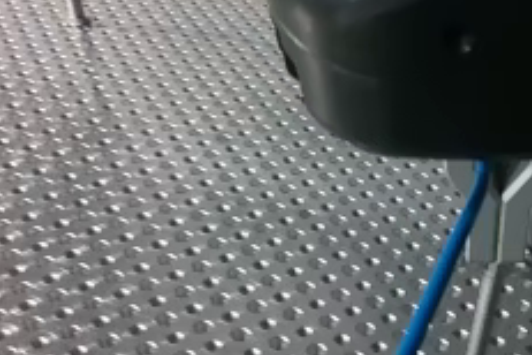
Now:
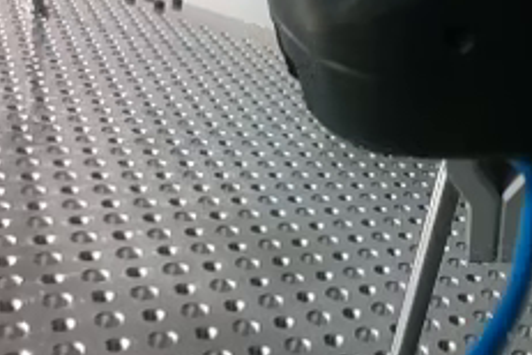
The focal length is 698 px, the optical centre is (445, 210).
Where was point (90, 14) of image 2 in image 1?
[125, 11]
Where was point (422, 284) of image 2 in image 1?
[479, 351]
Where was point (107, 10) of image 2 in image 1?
out of view
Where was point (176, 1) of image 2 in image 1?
out of view
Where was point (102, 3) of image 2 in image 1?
out of view
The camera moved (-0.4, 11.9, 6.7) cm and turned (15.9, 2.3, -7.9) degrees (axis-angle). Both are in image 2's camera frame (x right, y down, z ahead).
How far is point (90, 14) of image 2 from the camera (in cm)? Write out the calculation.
Same point in image 1: (125, 11)
Lens distortion: small
Corrected for the turn = (125, 11) rotated by (-15.9, -2.3, 7.9) degrees = (123, 165)
Disparity in y = 165 - 14 = 151 px
Pixels from centre = 165 - 210 = -45 px
Depth = (focal length * move down - pixels from centre * move ahead) / disparity = (698 * 11.9 - (-45) * 6.7) / 151 = (8306.2 - (-301.5)) / 151 = 8607.7 / 151 = 57.0 cm
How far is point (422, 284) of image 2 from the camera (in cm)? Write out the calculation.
Same point in image 1: (479, 351)
Lens distortion: small
Corrected for the turn = (479, 351) rotated by (-15.9, -2.3, 7.9) degrees = (417, 572)
Disparity in y = 572 - 284 = 288 px
Pixels from centre = 572 - 210 = 362 px
Depth = (focal length * move down - pixels from centre * move ahead) / disparity = (698 * 11.9 - 362 * 6.7) / 288 = (8306.2 - 2425.4) / 288 = 5880.8 / 288 = 20.4 cm
